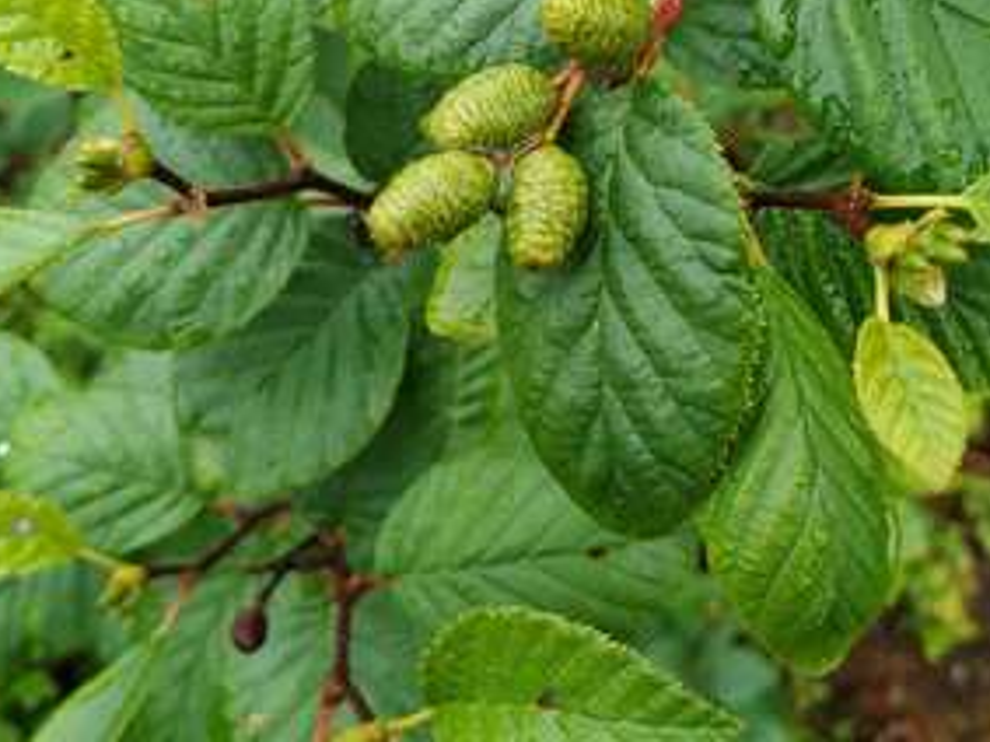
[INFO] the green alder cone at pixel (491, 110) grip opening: 0.8 centimeters
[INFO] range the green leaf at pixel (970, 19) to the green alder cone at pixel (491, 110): 5.0 centimeters
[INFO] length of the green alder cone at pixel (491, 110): 1.4 centimeters
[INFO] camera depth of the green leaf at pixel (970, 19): 23.8 centimeters
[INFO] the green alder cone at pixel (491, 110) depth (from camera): 23.5 centimeters
